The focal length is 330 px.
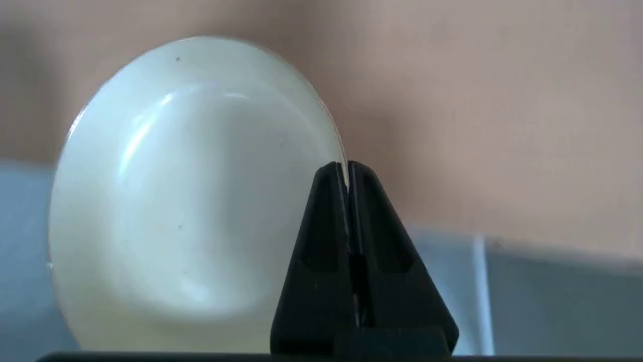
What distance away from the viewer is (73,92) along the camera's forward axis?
29.8 centimetres

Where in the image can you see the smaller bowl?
(191, 191)

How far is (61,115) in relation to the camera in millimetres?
300
